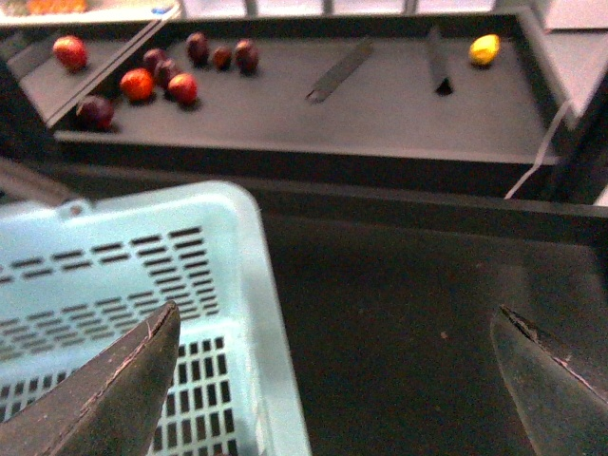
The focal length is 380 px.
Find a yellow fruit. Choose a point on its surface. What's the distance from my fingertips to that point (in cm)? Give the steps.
Where the fingertips would meet: pixel (333, 317), depth ~ 10.0 cm
Yellow fruit: pixel (484, 49), depth ~ 102.0 cm
Forward = object depth - fingertip depth = 102.0 - 10.0 = 92.0 cm
Right of the fingertips ~ 48.4 cm
Down from the fingertips ~ -52.0 cm
Total distance = sqrt(forward**2 + right**2 + down**2) = sqrt(92.0**2 + 48.4**2 + (-52.0)**2) = 116.2 cm
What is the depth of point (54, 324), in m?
0.347
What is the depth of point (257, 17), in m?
1.258
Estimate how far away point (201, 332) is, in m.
0.414
